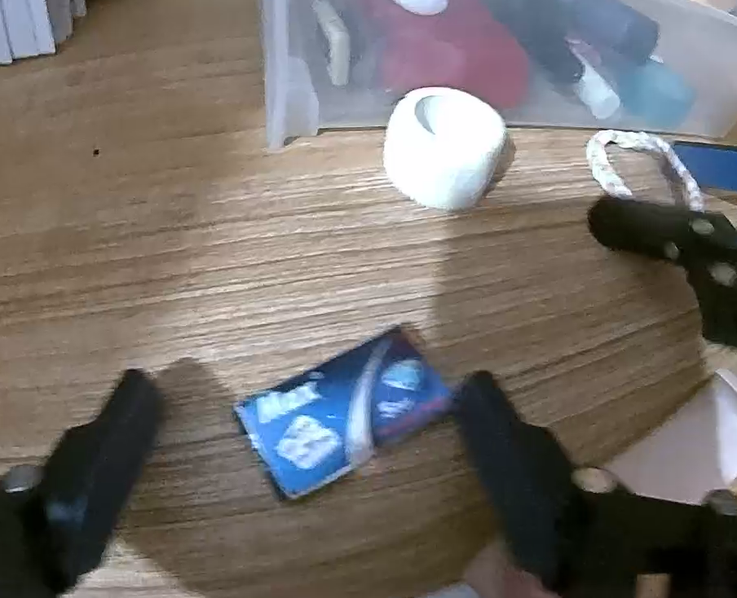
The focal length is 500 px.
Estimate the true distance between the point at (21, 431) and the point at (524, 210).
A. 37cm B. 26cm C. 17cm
C
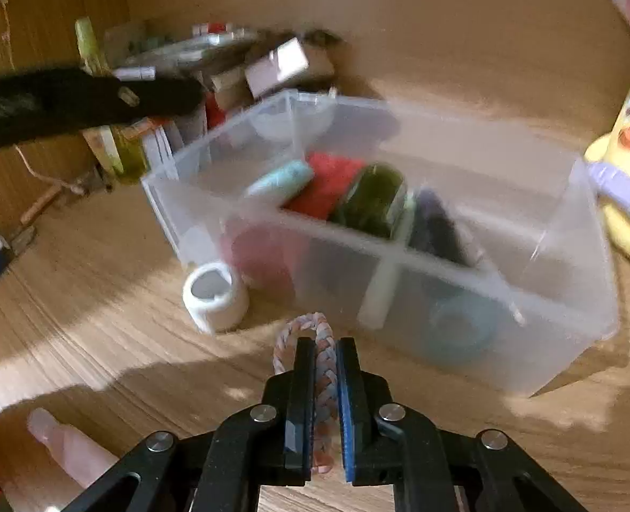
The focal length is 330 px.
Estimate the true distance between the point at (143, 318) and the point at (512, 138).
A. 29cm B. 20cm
A
